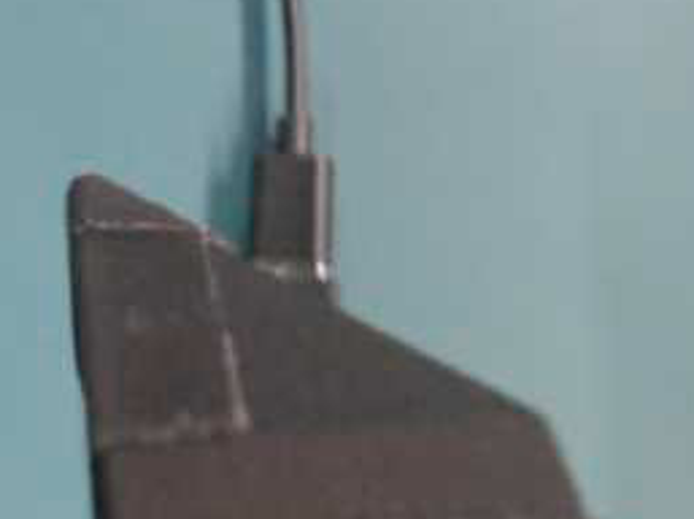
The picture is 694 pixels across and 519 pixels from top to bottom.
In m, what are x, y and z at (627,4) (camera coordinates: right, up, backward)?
(0.048, 0.044, -0.301)

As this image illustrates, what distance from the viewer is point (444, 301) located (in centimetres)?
28.6

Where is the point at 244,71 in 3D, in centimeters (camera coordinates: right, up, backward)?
(-1.7, 3.1, -28.1)

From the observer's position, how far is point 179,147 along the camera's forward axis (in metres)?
0.276

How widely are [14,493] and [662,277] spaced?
11.4 cm

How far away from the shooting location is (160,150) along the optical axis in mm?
275

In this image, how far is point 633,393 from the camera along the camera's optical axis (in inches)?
11.60

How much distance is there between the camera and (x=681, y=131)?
0.301 meters

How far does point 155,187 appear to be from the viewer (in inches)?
10.80

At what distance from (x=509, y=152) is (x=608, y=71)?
0.077 feet

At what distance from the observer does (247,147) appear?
0.280 meters

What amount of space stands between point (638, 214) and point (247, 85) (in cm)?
7.0

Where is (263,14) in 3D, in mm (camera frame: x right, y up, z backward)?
(-14, 40, -283)

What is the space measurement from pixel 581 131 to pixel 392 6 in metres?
0.038

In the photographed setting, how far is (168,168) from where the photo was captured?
10.84 inches

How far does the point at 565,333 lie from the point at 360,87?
5.3 centimetres

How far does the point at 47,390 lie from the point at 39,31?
0.188 feet

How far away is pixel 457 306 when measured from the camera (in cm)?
28.7
